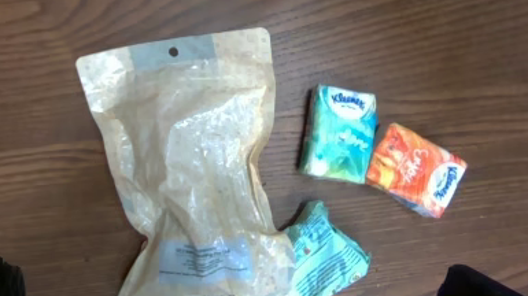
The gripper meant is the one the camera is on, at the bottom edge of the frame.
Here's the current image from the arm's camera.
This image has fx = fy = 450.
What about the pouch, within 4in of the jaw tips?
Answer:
No
